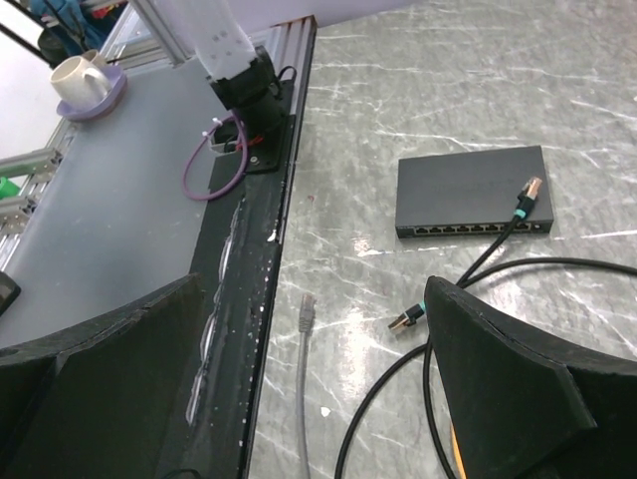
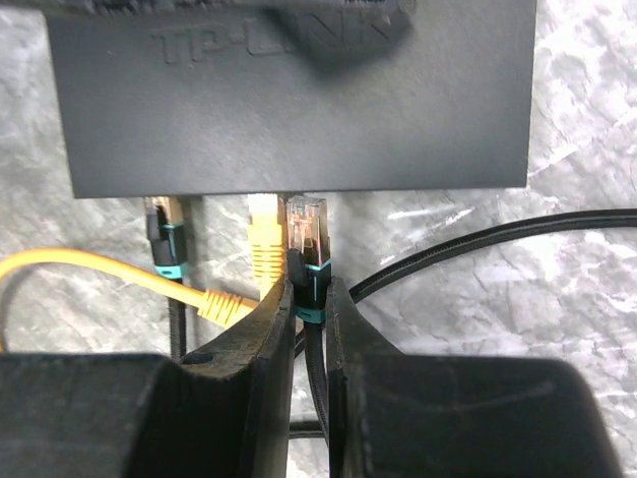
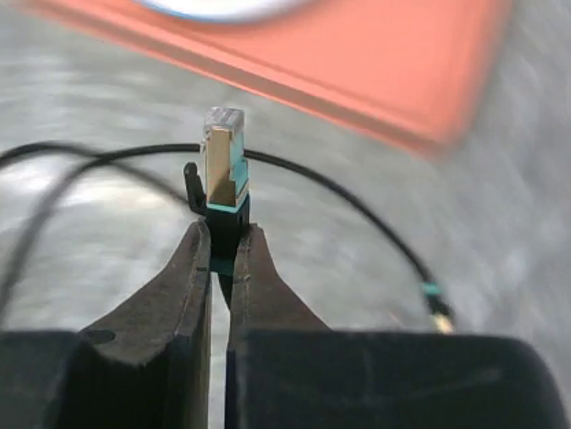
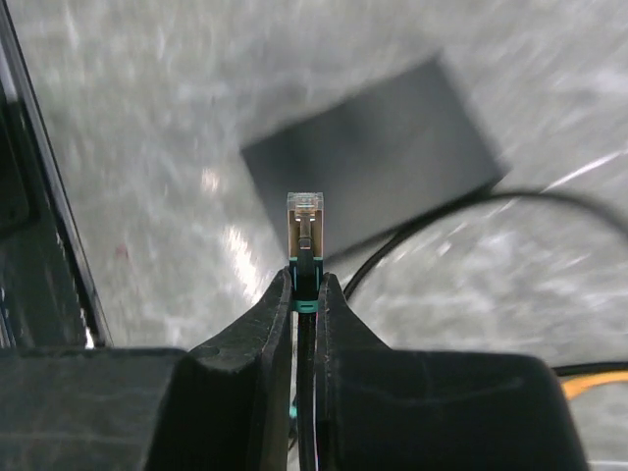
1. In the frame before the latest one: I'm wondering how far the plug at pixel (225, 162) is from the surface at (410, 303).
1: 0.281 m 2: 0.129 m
1
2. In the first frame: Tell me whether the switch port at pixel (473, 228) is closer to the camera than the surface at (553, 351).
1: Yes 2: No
2
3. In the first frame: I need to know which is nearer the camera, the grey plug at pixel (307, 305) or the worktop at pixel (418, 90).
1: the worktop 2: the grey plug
2
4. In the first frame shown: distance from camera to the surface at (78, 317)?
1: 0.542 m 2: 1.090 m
1
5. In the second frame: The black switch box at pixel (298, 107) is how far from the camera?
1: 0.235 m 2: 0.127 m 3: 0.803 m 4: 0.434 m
2
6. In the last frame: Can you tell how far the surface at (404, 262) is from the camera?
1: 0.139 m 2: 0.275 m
2
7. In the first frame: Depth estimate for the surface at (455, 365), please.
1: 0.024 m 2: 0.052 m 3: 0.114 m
3
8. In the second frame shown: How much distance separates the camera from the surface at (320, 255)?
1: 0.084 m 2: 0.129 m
2
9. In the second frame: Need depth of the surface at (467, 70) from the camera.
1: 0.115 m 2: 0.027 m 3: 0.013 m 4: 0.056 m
1
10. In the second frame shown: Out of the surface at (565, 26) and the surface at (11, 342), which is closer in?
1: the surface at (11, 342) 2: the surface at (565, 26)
2
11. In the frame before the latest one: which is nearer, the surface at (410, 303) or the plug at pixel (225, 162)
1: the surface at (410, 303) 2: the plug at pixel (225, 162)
2
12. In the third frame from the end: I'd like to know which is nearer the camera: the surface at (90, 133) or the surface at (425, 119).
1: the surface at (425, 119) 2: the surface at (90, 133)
1
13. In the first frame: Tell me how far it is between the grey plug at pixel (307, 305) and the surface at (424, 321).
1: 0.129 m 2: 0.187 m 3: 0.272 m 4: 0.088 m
1
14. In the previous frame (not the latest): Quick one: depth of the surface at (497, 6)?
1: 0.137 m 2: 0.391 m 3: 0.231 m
2
